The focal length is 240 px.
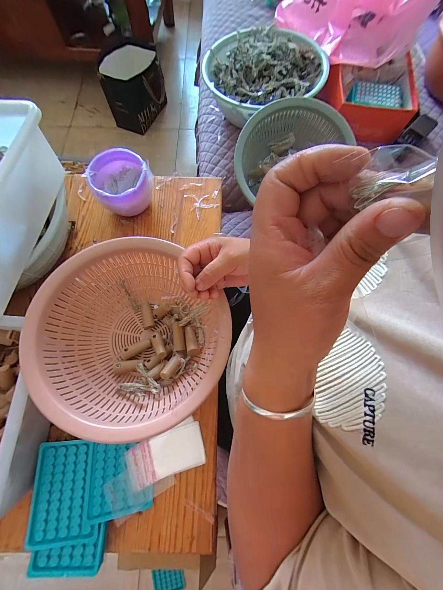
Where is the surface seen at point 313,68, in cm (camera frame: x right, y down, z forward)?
(24.4, -60.0, 63.0)

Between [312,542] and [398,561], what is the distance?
6.9cm

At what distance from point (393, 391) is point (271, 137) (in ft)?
2.165

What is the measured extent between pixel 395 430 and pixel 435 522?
0.147 feet

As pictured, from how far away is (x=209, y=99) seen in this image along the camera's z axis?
0.750m

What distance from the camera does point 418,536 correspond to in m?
0.128

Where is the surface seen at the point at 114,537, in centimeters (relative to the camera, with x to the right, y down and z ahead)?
(-16.4, 37.3, 36.8)

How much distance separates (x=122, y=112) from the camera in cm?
117.9

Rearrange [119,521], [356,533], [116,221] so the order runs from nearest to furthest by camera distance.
[356,533] < [119,521] < [116,221]

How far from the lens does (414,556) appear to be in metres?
0.125

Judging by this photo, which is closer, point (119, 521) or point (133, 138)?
point (119, 521)

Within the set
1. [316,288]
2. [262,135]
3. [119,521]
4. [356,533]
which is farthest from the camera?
[262,135]

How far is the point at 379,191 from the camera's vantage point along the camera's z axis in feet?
0.355

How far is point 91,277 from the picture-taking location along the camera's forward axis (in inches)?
15.87

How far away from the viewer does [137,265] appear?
425mm

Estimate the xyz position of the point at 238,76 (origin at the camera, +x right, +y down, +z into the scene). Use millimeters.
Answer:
(43, -566, 617)

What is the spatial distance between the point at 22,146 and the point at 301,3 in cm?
80.5

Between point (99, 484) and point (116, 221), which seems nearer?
point (99, 484)

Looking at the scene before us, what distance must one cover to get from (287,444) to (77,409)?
0.925 ft

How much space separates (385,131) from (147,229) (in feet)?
2.222

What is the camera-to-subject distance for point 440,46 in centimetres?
63.8

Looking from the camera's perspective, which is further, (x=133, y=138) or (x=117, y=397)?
(x=133, y=138)

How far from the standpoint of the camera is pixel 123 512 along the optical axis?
359 mm
